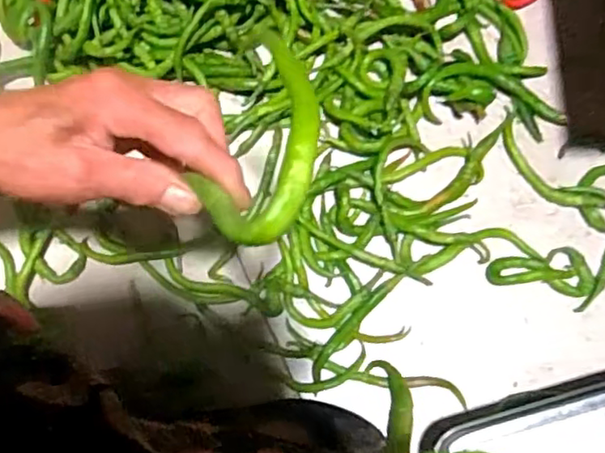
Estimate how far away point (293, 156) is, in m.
0.289
